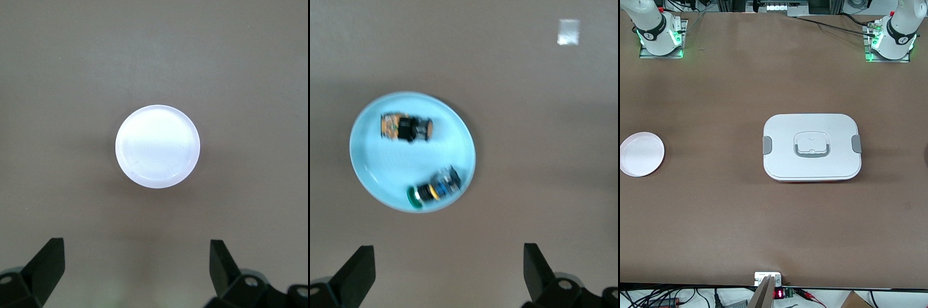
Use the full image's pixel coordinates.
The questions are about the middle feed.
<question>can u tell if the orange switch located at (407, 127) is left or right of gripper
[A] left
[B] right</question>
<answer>[A]</answer>
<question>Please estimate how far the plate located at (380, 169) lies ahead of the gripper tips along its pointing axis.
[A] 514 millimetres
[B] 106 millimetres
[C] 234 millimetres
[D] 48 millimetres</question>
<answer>[C]</answer>
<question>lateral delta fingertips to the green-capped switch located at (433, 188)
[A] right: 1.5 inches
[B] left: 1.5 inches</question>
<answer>[B]</answer>
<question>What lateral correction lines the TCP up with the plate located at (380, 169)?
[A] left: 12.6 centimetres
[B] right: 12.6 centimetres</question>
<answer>[A]</answer>
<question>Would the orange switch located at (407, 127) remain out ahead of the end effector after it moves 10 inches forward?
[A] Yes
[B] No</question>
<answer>[B]</answer>
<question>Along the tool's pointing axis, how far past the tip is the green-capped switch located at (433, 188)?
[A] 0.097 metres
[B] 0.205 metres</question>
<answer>[B]</answer>
